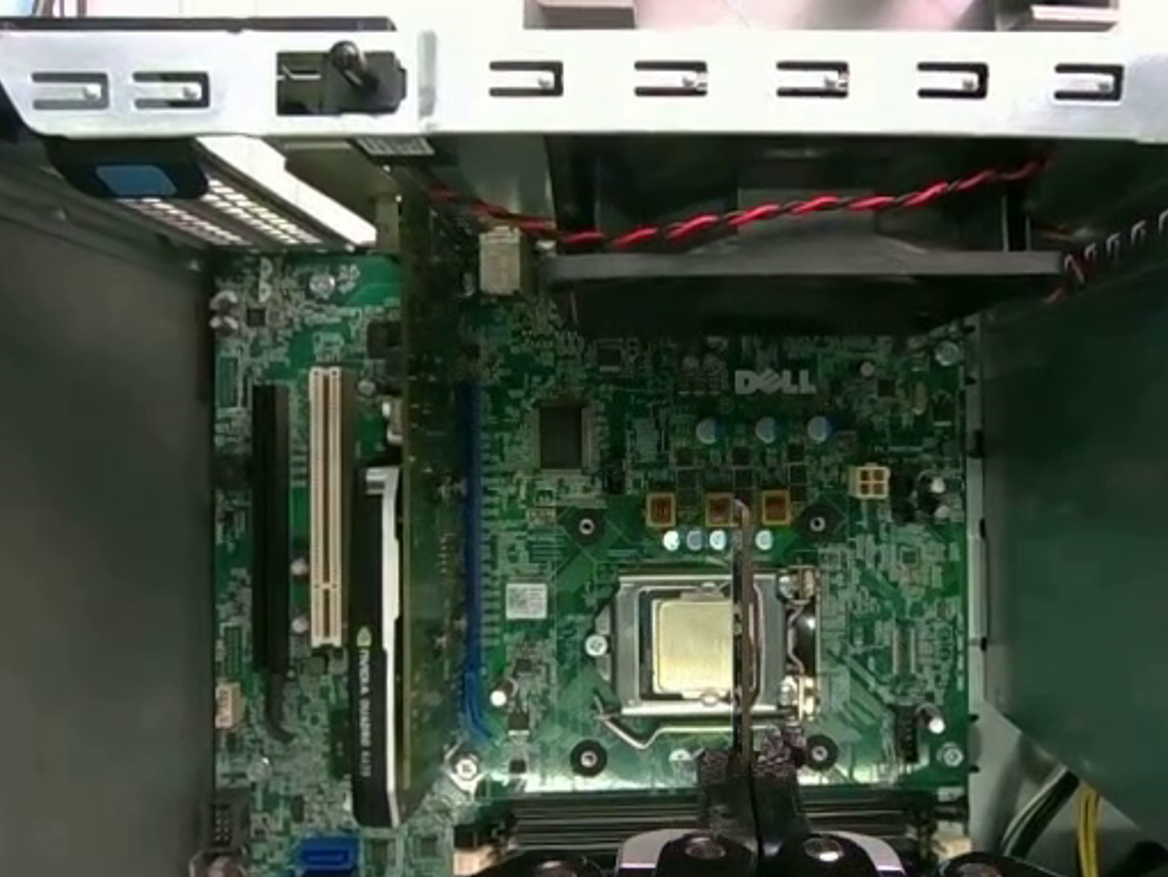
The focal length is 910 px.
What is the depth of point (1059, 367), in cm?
24.7
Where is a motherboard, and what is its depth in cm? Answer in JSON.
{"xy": [486, 509], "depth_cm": 29.2}
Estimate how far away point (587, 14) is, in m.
0.273
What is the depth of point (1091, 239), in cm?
22.4
